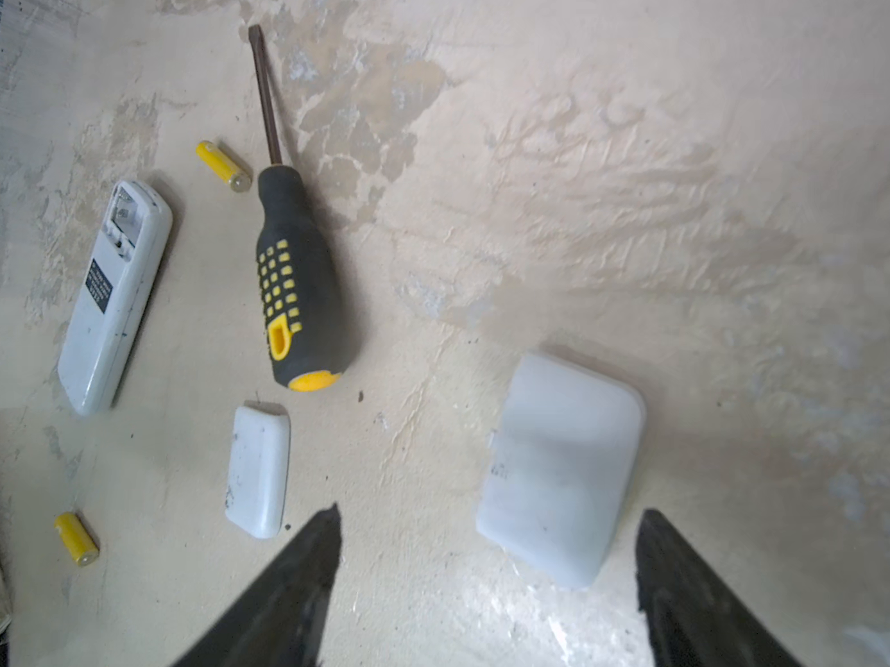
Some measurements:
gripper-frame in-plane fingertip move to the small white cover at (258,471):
0.097 m left / 0.061 m down
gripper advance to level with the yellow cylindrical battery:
0.166 m
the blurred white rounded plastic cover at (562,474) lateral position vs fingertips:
0.022 m right
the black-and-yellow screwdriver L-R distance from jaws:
0.069 m left
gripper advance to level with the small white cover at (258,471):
0.075 m
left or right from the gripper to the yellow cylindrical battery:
Left
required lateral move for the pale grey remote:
Left
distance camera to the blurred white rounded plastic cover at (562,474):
0.119 m
